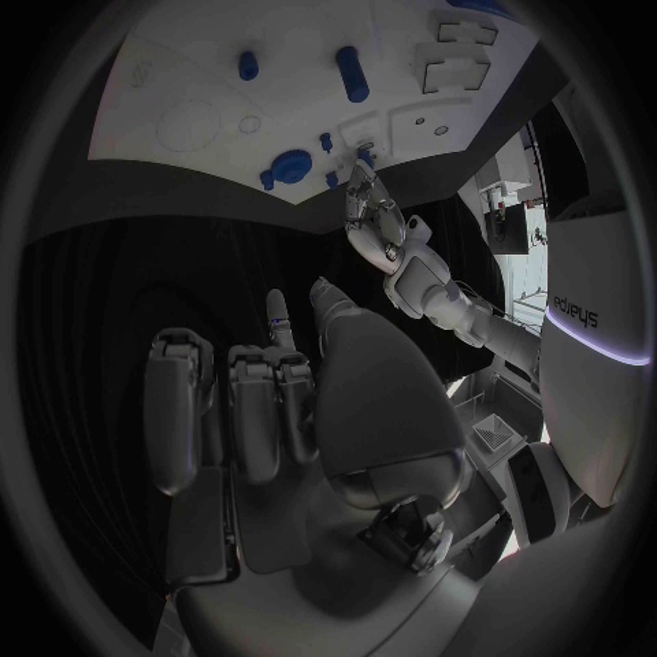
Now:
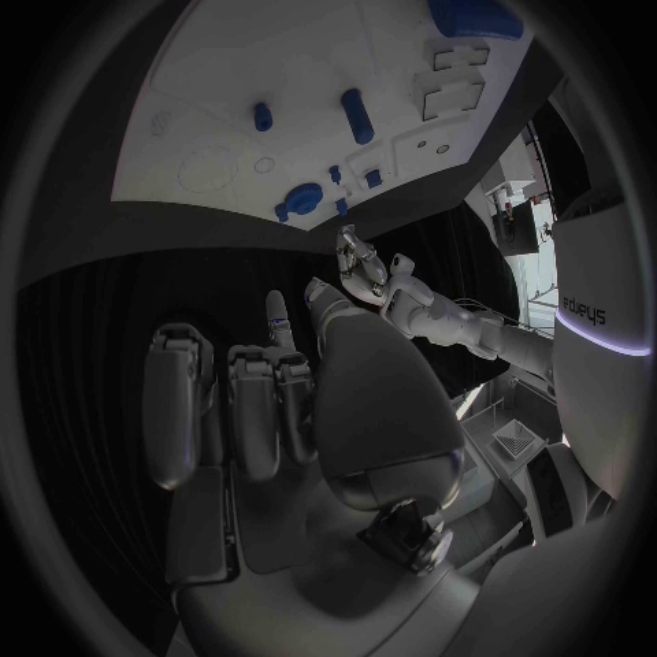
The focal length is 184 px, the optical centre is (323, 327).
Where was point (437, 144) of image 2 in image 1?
[436, 124]
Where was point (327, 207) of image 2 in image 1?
[317, 179]
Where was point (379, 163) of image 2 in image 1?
[374, 136]
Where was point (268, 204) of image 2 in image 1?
[253, 170]
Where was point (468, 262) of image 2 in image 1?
[457, 254]
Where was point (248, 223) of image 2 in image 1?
[231, 191]
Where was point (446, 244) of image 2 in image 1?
[437, 234]
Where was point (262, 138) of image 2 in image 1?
[247, 93]
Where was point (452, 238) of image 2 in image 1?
[442, 230]
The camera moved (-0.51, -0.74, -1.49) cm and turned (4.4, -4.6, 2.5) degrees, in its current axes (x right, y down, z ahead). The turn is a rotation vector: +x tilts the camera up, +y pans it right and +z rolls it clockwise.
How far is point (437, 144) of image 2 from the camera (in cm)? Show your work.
Same point in image 1: (436, 124)
Lens distortion: too large to triangulate
Depth ≈ 18.4 cm
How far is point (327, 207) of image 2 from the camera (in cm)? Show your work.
Same point in image 1: (317, 179)
Lens distortion: too large to triangulate
Depth ≈ 34.5 cm
